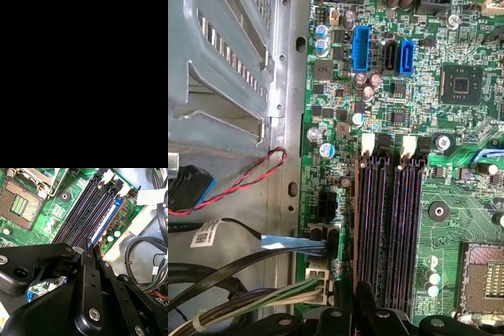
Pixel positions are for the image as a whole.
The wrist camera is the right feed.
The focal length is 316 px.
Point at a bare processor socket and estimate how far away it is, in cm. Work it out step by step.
Pixel: (497, 274)
Edges: (496, 313), (499, 245)
Apparent span = √((499 − 496)² + (313 − 245)²) = 68 px
Physical span ≈ 4.1 cm
Distance from the camera = focal length × physical span / apparent span = 316 × 4.1 / 68 = 19.1 cm
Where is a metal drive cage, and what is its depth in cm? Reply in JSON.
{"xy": [195, 72], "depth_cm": 7.8}
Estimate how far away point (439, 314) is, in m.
0.187
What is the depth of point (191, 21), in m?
0.074
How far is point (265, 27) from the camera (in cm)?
15.3
